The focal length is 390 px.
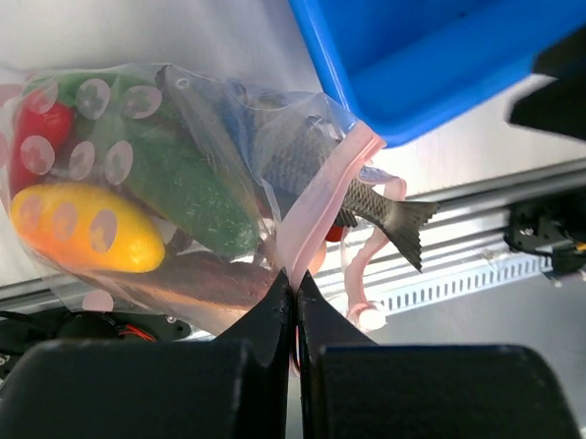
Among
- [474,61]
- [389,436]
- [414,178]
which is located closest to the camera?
[389,436]

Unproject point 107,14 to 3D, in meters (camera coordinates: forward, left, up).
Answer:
(0.309, 0.149, 0.166)

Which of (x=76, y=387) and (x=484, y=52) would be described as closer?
(x=76, y=387)

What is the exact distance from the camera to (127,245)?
9.48 inches

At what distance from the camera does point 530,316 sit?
1.784 ft

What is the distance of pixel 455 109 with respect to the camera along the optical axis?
27.5cm

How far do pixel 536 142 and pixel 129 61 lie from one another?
17.52 inches

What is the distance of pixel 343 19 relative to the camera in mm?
342

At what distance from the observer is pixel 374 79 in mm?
345

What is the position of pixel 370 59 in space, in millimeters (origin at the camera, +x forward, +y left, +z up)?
(361, -73, 152)

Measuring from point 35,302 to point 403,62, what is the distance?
0.43m

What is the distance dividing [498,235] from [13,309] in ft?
1.83

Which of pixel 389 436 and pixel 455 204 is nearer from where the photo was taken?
pixel 389 436

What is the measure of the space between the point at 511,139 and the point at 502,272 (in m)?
0.18

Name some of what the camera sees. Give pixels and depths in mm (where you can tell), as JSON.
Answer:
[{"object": "white slider", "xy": [371, 316]}, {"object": "yellow pepper", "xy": [84, 226], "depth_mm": 251}, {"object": "grey fish", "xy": [310, 162]}, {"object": "zipper", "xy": [320, 206]}]

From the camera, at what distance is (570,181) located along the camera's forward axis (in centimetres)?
46.8

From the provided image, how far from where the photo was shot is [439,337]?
51.9 cm

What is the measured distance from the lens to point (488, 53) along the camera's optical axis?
0.977ft
